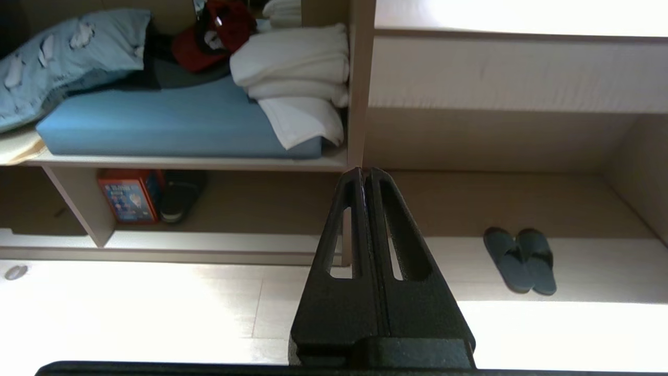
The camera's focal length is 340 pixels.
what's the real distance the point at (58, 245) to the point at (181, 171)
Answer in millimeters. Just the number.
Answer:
451
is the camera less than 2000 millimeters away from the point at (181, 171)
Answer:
yes
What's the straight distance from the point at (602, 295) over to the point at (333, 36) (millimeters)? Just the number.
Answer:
1154
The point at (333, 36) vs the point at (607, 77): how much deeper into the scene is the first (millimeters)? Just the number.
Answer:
215
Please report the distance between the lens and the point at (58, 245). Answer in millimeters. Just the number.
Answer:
1105
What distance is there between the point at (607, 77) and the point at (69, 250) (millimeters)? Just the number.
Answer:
1558
